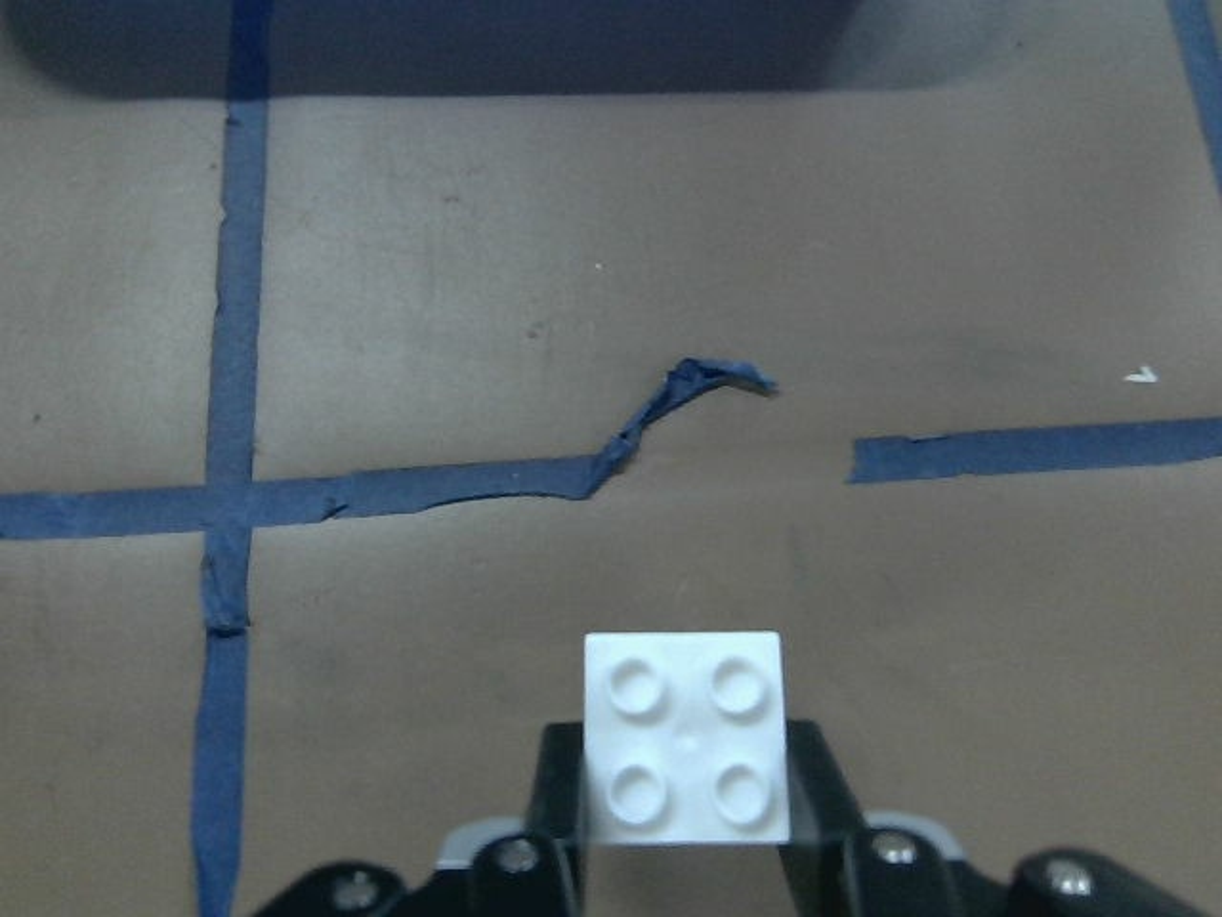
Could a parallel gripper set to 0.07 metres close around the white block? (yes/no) Yes
